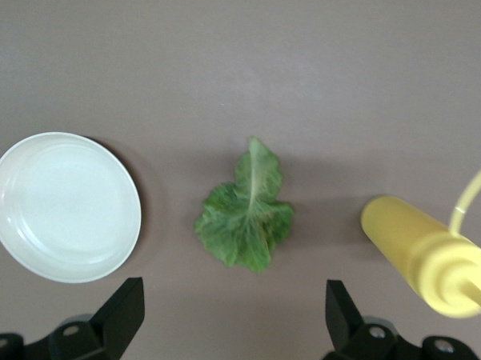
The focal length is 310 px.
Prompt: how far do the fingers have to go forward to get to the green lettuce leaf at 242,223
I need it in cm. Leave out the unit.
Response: 22.6

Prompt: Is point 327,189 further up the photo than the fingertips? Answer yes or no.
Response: Yes

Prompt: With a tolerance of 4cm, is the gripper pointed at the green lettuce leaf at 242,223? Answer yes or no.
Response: Yes

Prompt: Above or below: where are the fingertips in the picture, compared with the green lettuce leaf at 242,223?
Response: Below

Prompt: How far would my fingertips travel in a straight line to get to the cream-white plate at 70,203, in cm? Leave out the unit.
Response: 34.2

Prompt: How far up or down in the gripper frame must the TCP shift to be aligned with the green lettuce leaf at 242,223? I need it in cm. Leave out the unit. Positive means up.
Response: -2.8

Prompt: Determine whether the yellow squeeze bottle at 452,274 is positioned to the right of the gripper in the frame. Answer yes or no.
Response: Yes

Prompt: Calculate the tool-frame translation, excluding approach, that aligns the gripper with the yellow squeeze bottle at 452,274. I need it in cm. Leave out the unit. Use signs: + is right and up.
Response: (16.0, -2.4)

